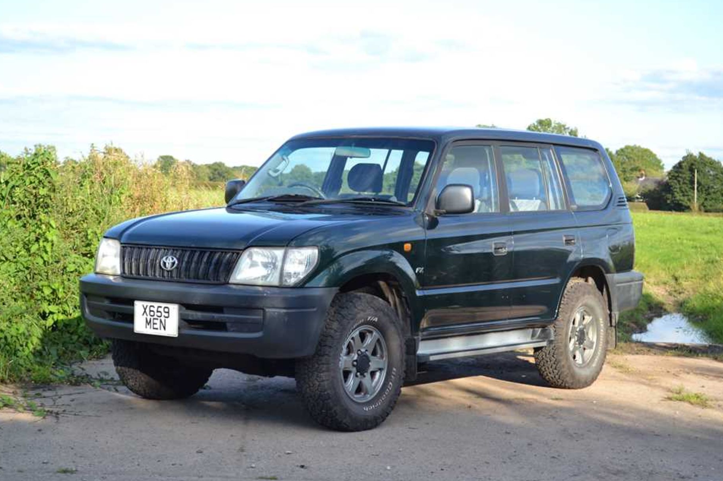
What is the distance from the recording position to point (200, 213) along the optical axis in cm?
735

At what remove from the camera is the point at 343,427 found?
21.7 feet

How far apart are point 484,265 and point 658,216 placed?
183 ft

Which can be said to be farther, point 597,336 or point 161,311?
point 597,336

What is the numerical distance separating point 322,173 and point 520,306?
5.93 ft

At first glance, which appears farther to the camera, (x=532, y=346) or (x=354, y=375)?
(x=532, y=346)

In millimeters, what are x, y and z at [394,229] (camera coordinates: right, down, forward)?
(218, -71, 6977)

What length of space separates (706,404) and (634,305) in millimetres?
1566

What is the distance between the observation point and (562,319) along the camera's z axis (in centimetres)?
858

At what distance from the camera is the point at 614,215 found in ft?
30.8

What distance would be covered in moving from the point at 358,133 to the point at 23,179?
4.04m

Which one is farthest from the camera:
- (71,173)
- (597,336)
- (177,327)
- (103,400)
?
(71,173)

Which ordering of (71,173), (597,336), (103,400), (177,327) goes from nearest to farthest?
(177,327), (103,400), (597,336), (71,173)

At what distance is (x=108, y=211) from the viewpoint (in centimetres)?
1099

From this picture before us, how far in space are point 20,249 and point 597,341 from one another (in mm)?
5299

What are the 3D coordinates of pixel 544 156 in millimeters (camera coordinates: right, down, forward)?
(1498, -688, 8779)

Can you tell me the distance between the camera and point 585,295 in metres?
8.82

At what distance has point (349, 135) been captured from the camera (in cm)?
808

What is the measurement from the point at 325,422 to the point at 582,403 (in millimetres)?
2404

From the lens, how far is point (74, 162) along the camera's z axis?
1181 centimetres

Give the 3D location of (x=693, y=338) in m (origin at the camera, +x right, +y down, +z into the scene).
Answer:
(5.42, 1.59, 17.53)

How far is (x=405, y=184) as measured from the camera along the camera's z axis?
7486mm

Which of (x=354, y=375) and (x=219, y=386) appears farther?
(x=219, y=386)
